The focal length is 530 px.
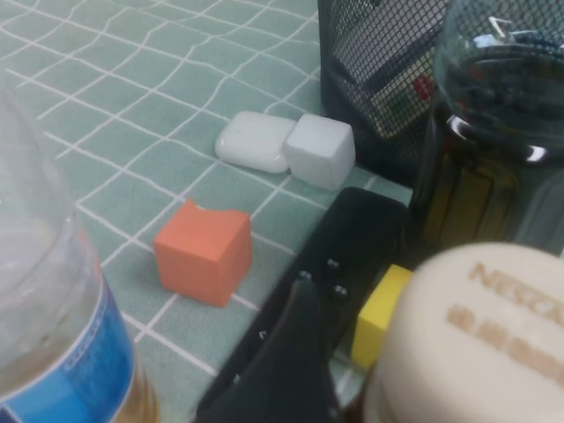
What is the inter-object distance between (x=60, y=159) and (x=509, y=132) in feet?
0.938

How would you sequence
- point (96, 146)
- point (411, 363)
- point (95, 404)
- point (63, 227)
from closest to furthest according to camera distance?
1. point (411, 363)
2. point (63, 227)
3. point (95, 404)
4. point (96, 146)

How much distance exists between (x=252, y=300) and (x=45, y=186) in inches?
6.34

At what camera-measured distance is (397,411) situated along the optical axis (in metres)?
0.075

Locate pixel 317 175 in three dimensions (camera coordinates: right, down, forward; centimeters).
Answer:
(2.3, -2.9, 32.2)

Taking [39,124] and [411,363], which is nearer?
[411,363]

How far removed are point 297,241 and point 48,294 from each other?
0.591 ft

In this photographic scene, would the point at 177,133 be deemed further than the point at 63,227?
Yes

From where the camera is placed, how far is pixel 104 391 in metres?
0.167

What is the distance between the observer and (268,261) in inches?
11.54

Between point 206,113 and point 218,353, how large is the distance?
19.5 centimetres

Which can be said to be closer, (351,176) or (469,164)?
(469,164)

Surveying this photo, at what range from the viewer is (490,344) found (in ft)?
0.226

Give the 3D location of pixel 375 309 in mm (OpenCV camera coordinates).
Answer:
(41, 37, 230)

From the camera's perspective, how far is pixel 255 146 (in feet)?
1.089

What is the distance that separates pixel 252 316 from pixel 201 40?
0.284m

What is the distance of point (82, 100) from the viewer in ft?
1.336

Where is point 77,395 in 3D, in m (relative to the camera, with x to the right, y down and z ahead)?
(-0.058, 0.049, 0.155)

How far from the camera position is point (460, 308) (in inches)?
2.85

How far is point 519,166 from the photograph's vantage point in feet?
0.633

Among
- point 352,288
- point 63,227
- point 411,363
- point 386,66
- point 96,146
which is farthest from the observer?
point 96,146

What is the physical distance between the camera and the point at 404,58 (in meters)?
0.312

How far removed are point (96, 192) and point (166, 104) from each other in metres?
0.097
